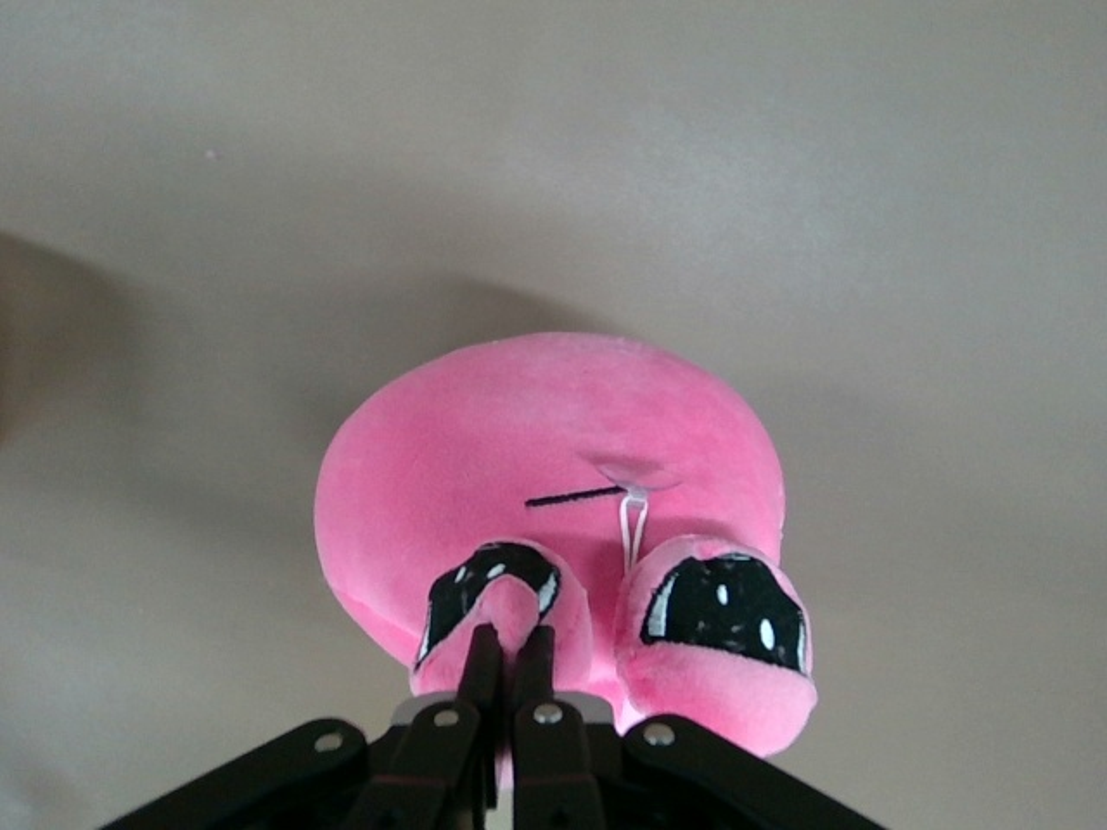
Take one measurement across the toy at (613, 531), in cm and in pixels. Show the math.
Real size: about 15.5 cm
Opposite edges: (321, 479), (779, 562)
Size in the image = sqrt((779 - 321)^2 + (562 - 479)^2) = 465 px
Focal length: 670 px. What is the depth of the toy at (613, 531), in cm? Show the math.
Distance = focal length * real size / size in the image = 670 * 15.5 / 465 = 22.3 cm
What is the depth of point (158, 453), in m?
0.497
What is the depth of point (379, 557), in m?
0.212
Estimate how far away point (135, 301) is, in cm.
46.2
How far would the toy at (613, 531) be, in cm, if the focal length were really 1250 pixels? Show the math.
Distance = focal length * real size / size in the image = 1250 * 15.5 / 465 = 41.7 cm
